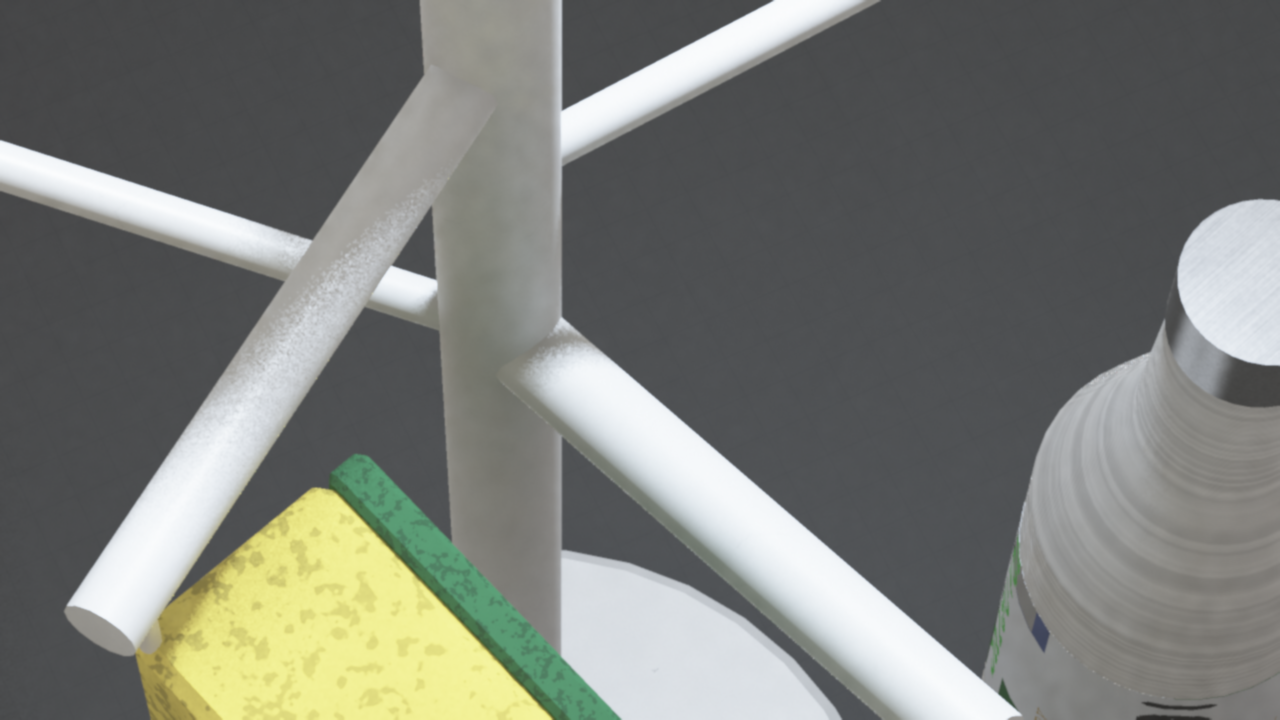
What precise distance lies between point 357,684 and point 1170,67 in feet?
1.597

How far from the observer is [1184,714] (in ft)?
2.707

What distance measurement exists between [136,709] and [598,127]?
0.362 m

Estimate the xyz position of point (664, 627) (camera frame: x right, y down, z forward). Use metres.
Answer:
(0.005, 0.056, 0.930)

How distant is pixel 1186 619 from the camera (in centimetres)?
79.0

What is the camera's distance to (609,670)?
92.6cm

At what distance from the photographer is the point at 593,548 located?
37.50 inches

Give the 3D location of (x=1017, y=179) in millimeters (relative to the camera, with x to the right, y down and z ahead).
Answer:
(84, -40, 991)

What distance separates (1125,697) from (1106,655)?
0.016 m

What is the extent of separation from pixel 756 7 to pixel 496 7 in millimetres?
465

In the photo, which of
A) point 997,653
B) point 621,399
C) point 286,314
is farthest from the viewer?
point 997,653

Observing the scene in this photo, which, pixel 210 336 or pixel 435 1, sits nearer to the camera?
pixel 435 1

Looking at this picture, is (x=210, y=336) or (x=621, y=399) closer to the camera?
(x=621, y=399)

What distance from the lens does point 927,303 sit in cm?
97.8

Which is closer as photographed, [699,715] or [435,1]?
[435,1]

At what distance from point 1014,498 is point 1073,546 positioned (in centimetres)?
16.3

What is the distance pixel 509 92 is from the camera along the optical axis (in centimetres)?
56.8

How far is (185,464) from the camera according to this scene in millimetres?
539

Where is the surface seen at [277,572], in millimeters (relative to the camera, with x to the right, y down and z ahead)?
(-46, 27, 561)

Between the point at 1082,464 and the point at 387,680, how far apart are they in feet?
0.856

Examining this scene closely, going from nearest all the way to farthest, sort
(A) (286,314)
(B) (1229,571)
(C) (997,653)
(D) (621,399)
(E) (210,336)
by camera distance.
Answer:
(A) (286,314)
(D) (621,399)
(B) (1229,571)
(C) (997,653)
(E) (210,336)

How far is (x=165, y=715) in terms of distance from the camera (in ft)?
1.872

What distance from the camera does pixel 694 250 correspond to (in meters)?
0.982
